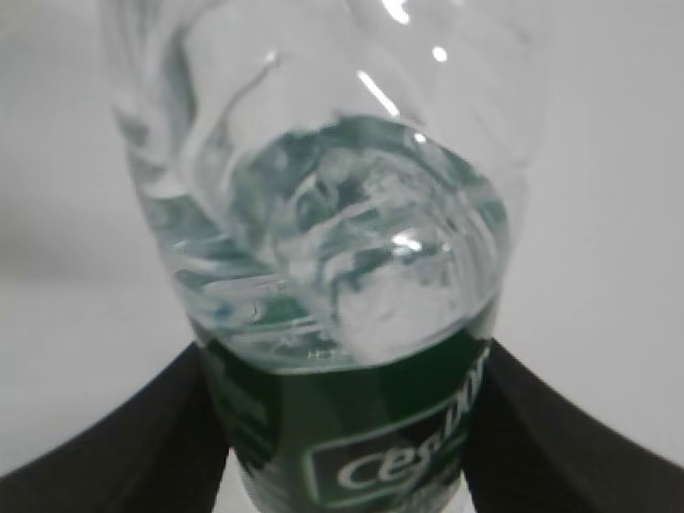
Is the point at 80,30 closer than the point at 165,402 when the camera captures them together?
No

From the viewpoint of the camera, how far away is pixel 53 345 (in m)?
0.23

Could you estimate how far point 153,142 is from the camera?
30.1 cm

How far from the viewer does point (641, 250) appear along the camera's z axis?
367mm

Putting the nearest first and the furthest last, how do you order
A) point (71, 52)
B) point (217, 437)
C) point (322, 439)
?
point (322, 439), point (217, 437), point (71, 52)

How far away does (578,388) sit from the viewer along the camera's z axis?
38.0cm

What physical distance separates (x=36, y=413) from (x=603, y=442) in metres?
0.22

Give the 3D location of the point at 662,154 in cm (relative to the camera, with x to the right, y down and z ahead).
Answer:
(21.9, -5.7, 36.4)

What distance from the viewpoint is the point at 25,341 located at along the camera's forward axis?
0.727 feet

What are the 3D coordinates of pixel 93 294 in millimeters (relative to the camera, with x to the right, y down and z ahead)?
(-119, 27, 251)

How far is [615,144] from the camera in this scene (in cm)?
37.9

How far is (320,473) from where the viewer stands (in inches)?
3.30

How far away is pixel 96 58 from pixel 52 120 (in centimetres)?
5.8

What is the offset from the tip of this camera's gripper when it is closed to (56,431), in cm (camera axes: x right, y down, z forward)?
(-11.7, 5.4, 9.5)

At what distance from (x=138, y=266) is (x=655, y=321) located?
13.10 inches

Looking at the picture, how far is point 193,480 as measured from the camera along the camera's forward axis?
0.287 feet

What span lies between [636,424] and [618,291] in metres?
0.09

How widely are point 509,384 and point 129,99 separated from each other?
11.23 inches

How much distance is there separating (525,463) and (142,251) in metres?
0.24

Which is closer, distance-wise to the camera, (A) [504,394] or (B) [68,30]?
(A) [504,394]

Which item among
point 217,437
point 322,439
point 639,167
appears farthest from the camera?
point 639,167

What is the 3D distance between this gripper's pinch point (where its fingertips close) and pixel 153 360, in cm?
17.0

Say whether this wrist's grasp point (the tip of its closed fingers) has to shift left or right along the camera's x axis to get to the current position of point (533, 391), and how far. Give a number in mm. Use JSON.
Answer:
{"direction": "right", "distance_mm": 33}

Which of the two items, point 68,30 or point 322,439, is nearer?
point 322,439

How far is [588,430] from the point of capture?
0.257ft

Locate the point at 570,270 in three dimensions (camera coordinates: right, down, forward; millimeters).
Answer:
(165, 24, 386)

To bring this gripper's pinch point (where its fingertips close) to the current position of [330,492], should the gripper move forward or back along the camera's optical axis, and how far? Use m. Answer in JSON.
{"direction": "back", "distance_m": 0.036}
